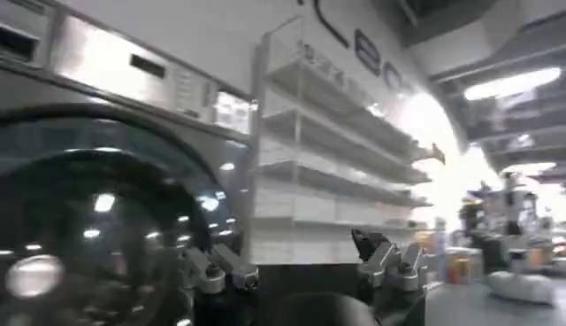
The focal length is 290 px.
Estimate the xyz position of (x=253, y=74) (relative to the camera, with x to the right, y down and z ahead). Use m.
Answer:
(-0.240, -0.679, 2.123)

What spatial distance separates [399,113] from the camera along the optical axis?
14.624 feet

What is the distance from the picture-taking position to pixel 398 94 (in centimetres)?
449.0

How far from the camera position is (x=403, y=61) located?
4.867 m

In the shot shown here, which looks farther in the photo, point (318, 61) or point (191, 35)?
point (318, 61)

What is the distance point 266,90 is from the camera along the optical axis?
206.4 cm

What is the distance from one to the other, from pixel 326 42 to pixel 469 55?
383.7cm

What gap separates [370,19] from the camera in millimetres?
3912

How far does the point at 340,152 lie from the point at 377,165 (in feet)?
2.411

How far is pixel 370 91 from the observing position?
3745mm

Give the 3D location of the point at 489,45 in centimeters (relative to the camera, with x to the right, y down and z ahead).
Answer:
(354.2, -214.2, 505.3)

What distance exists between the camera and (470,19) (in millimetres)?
4522

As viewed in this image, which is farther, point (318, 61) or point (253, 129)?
point (318, 61)

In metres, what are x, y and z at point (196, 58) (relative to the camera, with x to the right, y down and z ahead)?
(-0.547, -0.668, 1.778)

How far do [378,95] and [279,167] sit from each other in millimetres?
2593

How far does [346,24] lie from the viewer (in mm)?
3372

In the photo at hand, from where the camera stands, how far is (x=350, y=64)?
11.084ft

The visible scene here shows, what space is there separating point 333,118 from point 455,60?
4.147 metres

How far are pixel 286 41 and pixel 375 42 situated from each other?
217.9 centimetres

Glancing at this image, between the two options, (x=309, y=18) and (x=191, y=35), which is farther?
(x=309, y=18)

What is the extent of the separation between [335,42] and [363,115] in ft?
3.055
